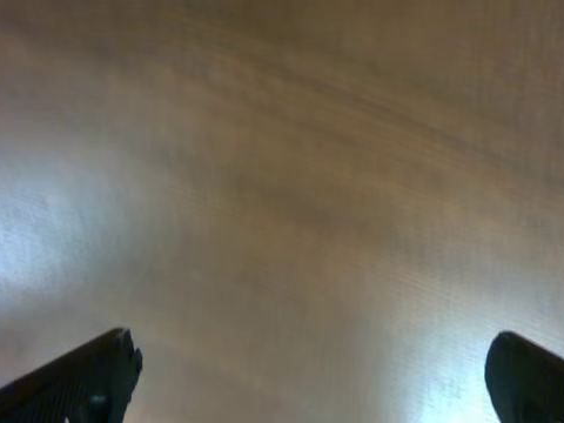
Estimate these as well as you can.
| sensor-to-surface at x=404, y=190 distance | 0.221m |
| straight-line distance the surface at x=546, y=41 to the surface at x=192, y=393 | 0.312m |
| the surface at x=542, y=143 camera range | 0.201m |
